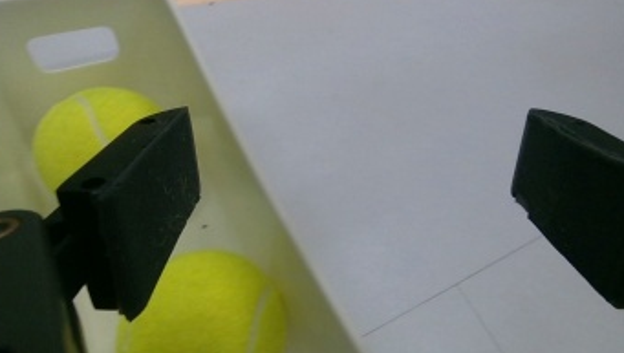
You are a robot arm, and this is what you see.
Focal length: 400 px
[INFO] the surface at (429, 156)/the surface at (2, 30) closer to camera: surface at (2, 30)
[INFO] range to the surface at (559, 70) (cm): 36.7
[INFO] the surface at (412, 178) observed depth (cm): 27.4
